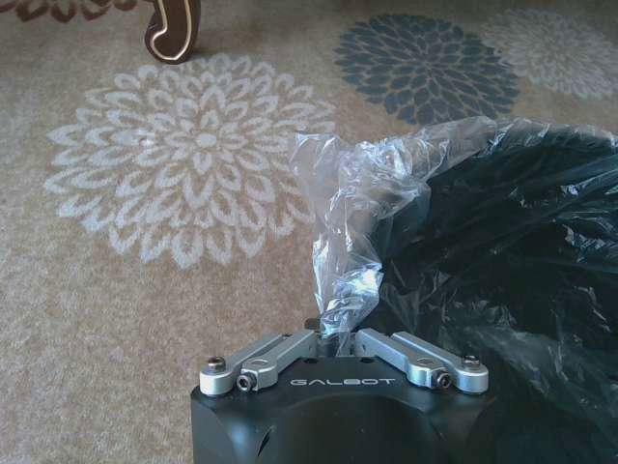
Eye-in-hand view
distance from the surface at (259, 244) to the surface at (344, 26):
56.6 cm
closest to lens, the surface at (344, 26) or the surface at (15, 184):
the surface at (15, 184)
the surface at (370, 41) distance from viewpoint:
79.5 cm
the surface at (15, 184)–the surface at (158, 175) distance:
18.9 cm
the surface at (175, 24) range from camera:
63.4 cm
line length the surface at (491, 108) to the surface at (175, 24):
58.9 cm
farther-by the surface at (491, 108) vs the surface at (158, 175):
16.7 cm
